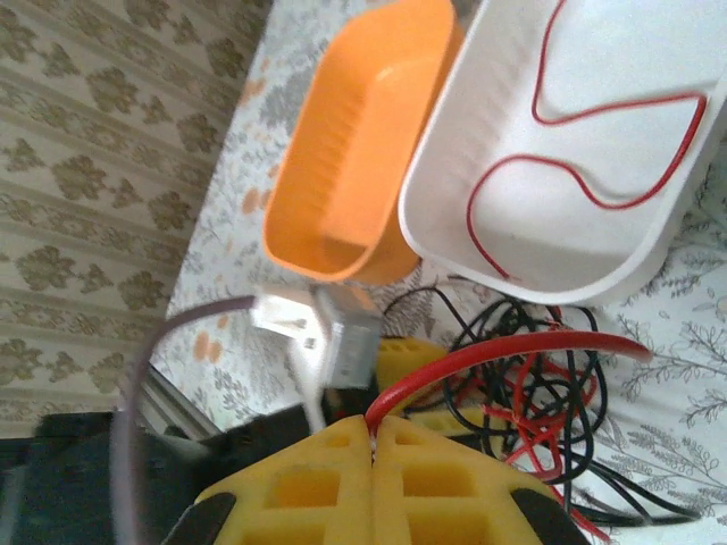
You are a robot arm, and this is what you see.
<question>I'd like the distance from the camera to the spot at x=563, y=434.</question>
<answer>approximately 9.3 inches</answer>
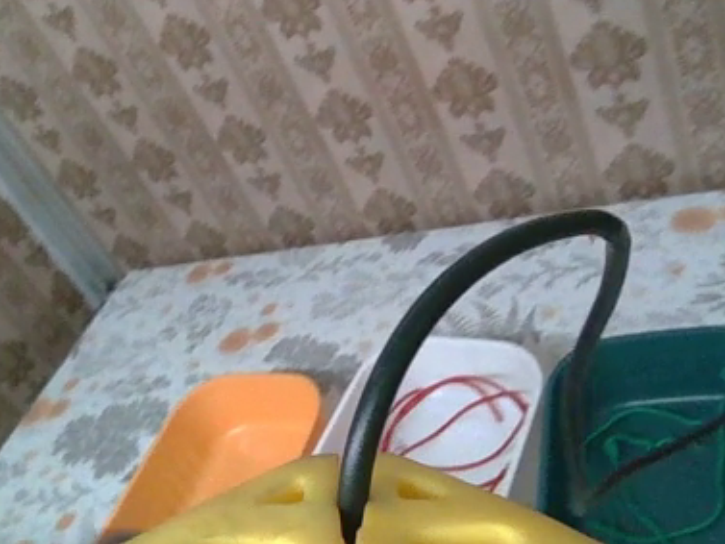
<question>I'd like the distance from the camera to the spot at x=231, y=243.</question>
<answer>approximately 40.1 inches</answer>
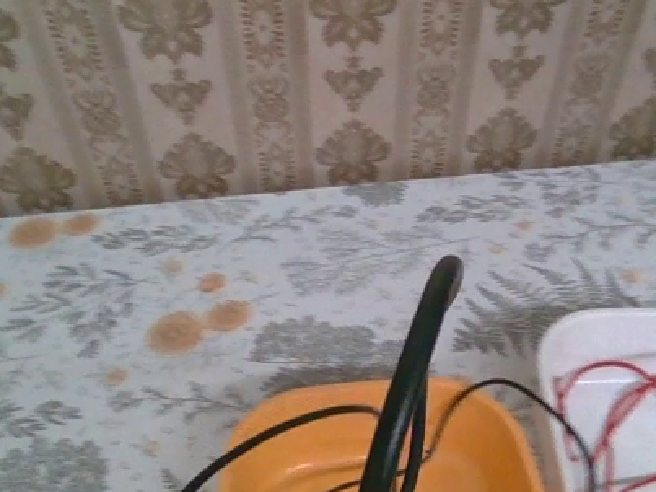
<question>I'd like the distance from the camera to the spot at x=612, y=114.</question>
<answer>approximately 23.5 inches</answer>
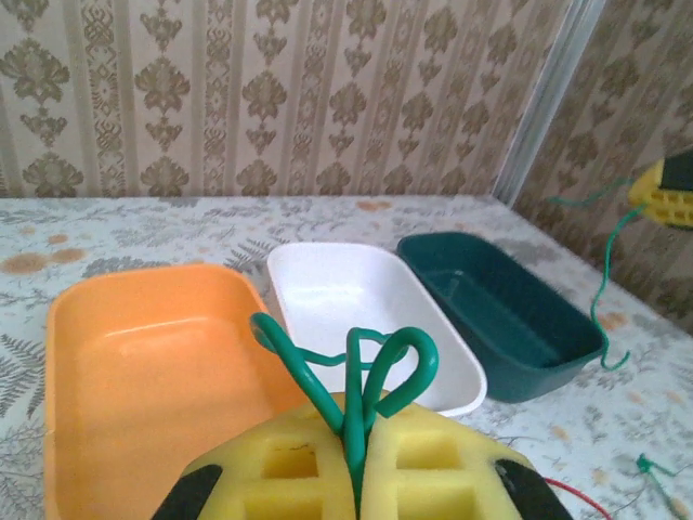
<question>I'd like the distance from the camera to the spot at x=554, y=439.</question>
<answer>approximately 16.0 inches</answer>
